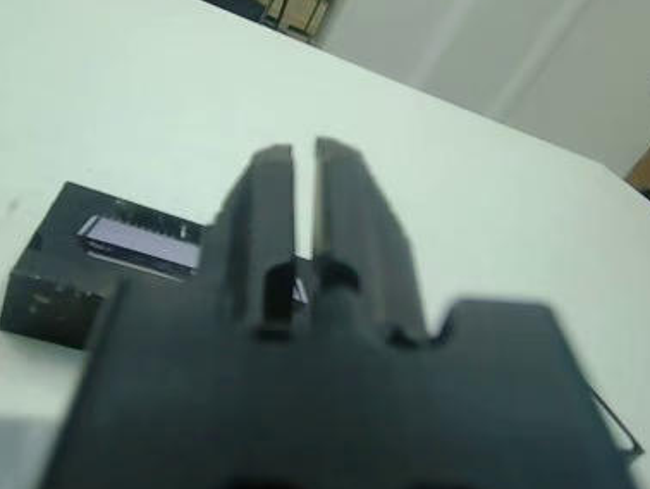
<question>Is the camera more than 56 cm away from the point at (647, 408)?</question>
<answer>no</answer>
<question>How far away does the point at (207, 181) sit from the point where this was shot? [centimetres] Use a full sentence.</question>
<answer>As far as I can tell, the point at (207, 181) is 28.1 cm from the camera.</answer>
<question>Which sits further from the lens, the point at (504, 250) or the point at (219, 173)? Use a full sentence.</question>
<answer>Measured from the camera, the farther of the point at (219, 173) and the point at (504, 250) is the point at (504, 250).</answer>
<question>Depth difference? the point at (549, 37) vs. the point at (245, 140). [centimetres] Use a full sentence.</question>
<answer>Compared with the point at (245, 140), the point at (549, 37) is farther from the lens by 249.9 cm.</answer>
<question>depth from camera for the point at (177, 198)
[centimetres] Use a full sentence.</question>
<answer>Relative to the camera, the point at (177, 198) sits at a depth of 25.5 cm.</answer>
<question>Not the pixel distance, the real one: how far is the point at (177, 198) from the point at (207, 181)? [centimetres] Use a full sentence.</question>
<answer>The point at (177, 198) and the point at (207, 181) are 3.0 cm apart.</answer>
